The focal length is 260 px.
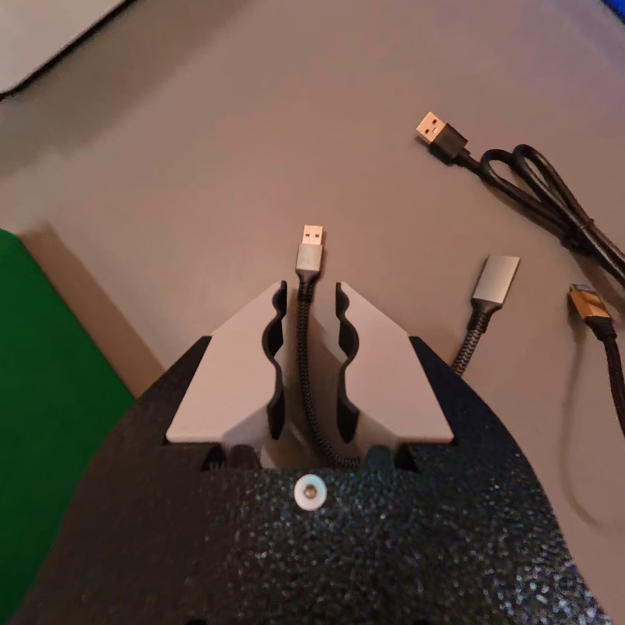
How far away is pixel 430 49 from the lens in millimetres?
174

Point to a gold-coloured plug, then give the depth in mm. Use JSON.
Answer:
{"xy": [590, 307], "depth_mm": 142}

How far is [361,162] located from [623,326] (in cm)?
18.6

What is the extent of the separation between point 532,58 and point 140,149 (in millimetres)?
266

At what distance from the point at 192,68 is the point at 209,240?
12.4cm

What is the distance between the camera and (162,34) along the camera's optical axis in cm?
18.6

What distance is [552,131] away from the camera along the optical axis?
0.543 ft

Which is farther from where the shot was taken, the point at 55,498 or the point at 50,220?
the point at 50,220

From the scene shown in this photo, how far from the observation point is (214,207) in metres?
0.176

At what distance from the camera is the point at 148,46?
18.6 cm

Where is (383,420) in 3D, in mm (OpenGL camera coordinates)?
(18, -28, -67)

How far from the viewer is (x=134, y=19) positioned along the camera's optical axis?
18.9 centimetres

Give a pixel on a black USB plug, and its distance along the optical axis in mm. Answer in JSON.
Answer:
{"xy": [439, 135], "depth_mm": 160}

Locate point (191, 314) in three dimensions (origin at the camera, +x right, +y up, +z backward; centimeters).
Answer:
(-7.9, -0.2, -17.1)

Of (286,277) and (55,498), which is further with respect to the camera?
(286,277)

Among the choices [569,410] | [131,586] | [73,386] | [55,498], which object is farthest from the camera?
[569,410]

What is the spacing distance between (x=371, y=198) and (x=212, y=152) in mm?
112

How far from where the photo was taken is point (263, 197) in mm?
174

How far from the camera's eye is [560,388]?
0.155m
